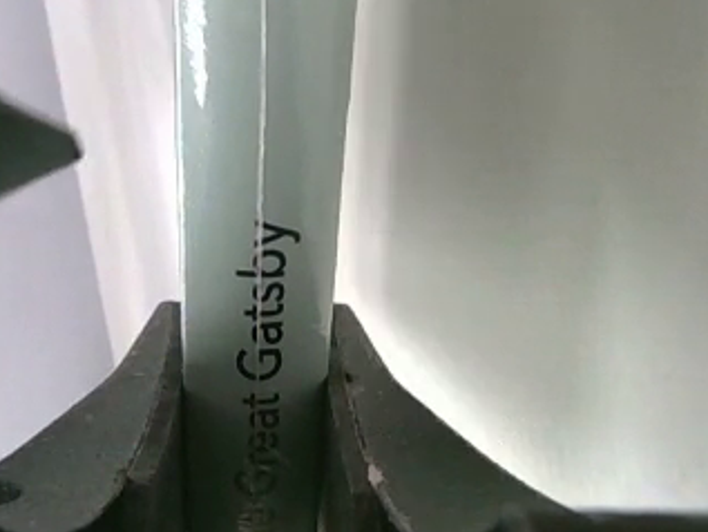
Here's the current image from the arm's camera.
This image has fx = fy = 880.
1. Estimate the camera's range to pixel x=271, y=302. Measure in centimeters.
Its depth is about 10.0 centimetres.
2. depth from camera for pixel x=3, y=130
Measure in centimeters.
The camera is 36.0 centimetres from pixel x=3, y=130.
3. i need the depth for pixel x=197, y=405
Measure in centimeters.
It's about 10.3 centimetres away.
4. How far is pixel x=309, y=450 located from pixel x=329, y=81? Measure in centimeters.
That's roughly 3.7 centimetres.
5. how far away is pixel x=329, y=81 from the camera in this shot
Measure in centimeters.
Close to 9.1 centimetres.
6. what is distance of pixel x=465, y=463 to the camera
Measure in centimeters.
8.3 centimetres, roughly.
